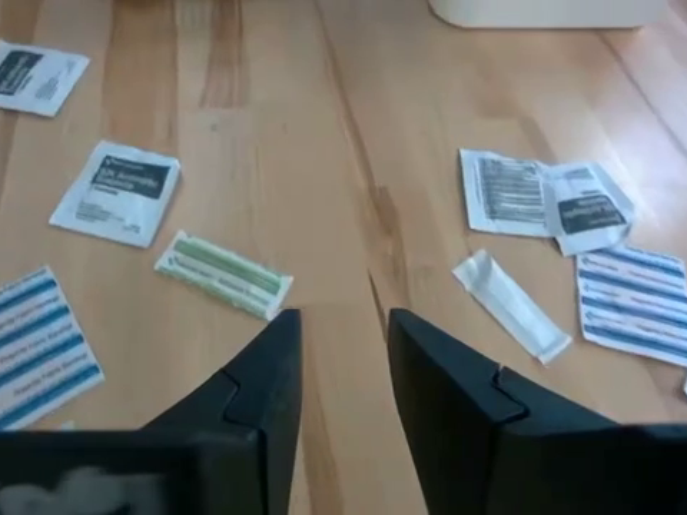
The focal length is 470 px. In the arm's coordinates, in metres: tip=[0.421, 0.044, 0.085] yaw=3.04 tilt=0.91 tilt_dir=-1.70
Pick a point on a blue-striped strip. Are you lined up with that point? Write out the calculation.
Blue-striped strip: at (76, 341)
Where the gripper would land if lowered vertically: (328, 422)
Gap right in the image: about -0.106 m
Gap up in the image: about 0.029 m
Image right, in the arm's axes = (cos(yaw), sin(yaw)) = (cos(3.04), sin(3.04)) = (-0.995, 0.101)
Image up, in the arm's axes = (-sin(yaw), cos(yaw)) = (-0.101, -0.995)
Move = gap right * image right + gap up * image up = -0.106 * (-0.995, 0.101) + 0.029 * (-0.101, -0.995) = (0.103, -0.040) m
Goal = tip + move = (0.421, 0.044) + (0.103, -0.040) = (0.524, 0.004) m
Length of the move = sqrt(0.103^2 + (-0.040)^2) = 0.110 m
Lined up (within 0.02 m)? 0.110 >= 0.02, so no
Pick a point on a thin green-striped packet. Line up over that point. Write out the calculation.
Thin green-striped packet: at (196, 262)
Where the gripper would land if lowered vertically: (328, 422)
Gap right in the image: about -0.060 m
Gap up in the image: about 0.070 m
Image right, in the arm's axes = (cos(yaw), sin(yaw)) = (cos(3.04), sin(3.04)) = (-0.995, 0.101)
Image up, in the arm's axes = (-sin(yaw), cos(yaw)) = (-0.101, -0.995)
Move = gap right * image right + gap up * image up = -0.060 * (-0.995, 0.101) + 0.070 * (-0.101, -0.995) = (0.053, -0.076) m
Goal = tip + move = (0.421, 0.044) + (0.053, -0.076) = (0.474, -0.032) m
Length of the move = sqrt(0.053^2 + (-0.076)^2) = 0.093 m
Lined up to begin with (within 0.02 m)? 0.093 >= 0.02, so no
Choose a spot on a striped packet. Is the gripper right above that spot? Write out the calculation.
Striped packet: at (639, 319)
Where the gripper would land if lowered vertically: (328, 422)
Gap right in the image: about 0.154 m
Gap up in the image: about 0.051 m
Image right, in the arm's axes = (cos(yaw), sin(yaw)) = (cos(3.04), sin(3.04)) = (-0.995, 0.101)
Image up, in the arm's axes = (-sin(yaw), cos(yaw)) = (-0.101, -0.995)
Move = gap right * image right + gap up * image up = 0.154 * (-0.995, 0.101) + 0.051 * (-0.101, -0.995) = (-0.158, -0.035) m
Goal = tip + move = (0.421, 0.044) + (-0.158, -0.035) = (0.263, 0.009) m
Length of the move = sqrt((-0.158)^2 + (-0.035)^2) = 0.162 m
Lined up (within 0.02 m)? 0.162 >= 0.02, so no
